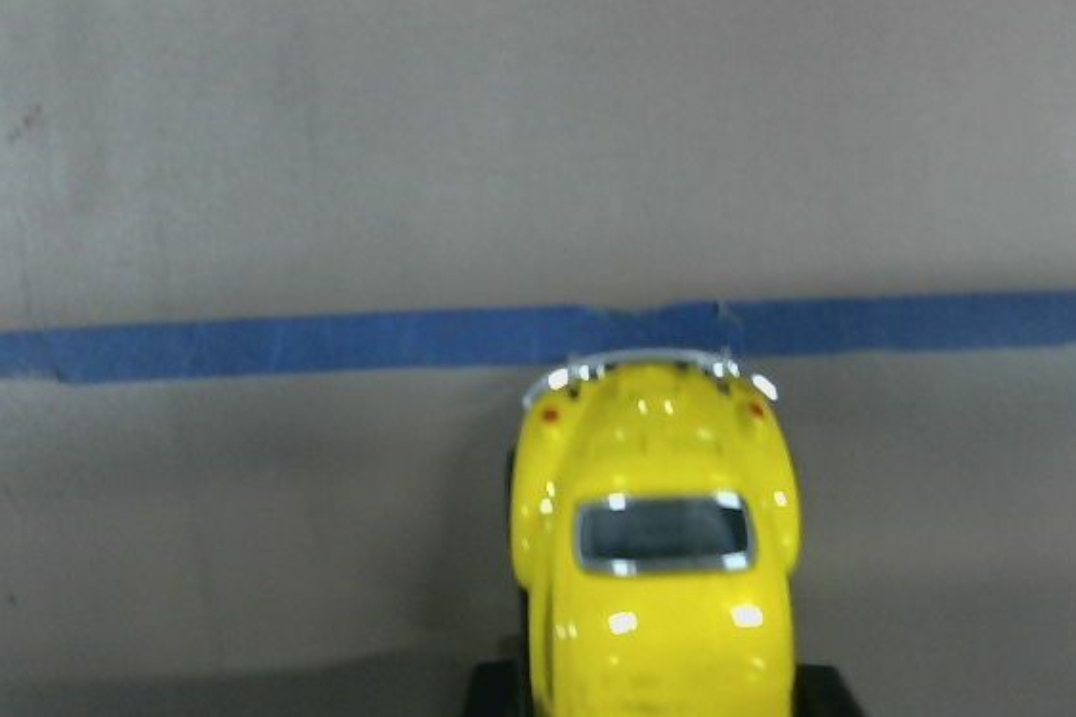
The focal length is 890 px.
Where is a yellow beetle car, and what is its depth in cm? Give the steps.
Location: (652, 480)
Edges: (528, 602), (788, 602)
Span in the image = 788 − 528 = 260 px
Actual span ≈ 3.9 cm
Distance from the camera = focal length × actual span ÷ span in the image = 890 × 3.9 ÷ 260 = 13.3 cm
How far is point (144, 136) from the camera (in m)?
0.151
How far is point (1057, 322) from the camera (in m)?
0.159
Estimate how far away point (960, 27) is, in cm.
15.0
